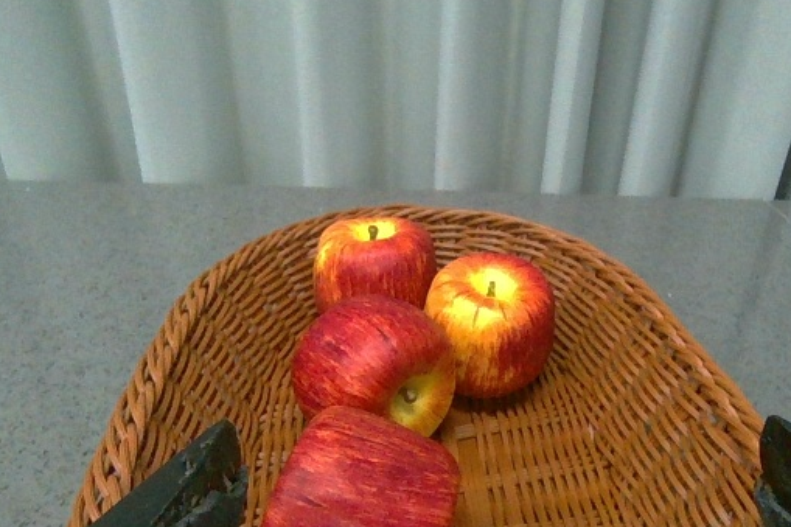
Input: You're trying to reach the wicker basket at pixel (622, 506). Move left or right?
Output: Should be right.
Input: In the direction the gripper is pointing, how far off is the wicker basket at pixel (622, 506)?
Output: 107 mm more.
